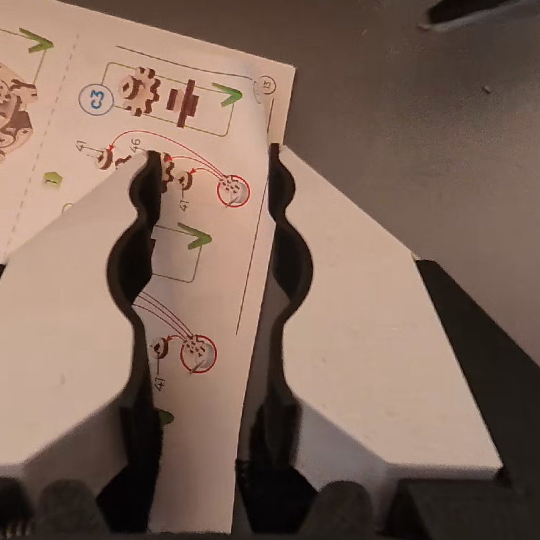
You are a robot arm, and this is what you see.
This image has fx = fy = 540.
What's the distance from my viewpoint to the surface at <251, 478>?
14.9 centimetres.
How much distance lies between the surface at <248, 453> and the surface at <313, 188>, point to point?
Roughly 7.5 centimetres in a straight line.
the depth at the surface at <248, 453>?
I'd say 14.9 centimetres.
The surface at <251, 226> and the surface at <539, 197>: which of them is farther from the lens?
That would be the surface at <539, 197>.
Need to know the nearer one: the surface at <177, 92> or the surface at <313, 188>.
Looks like the surface at <313, 188>.
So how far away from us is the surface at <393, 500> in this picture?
Somewhere near 6.9 centimetres.
